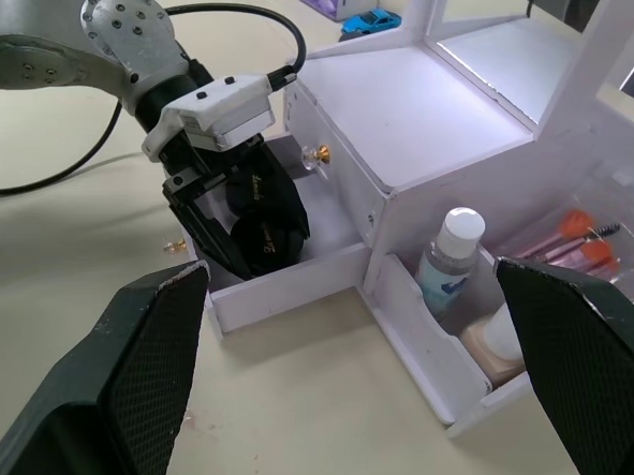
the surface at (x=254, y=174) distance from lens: 30.4cm.
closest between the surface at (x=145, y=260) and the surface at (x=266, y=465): The surface at (x=266, y=465).
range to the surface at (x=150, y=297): 7.3cm.
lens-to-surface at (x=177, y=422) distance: 8.0cm.
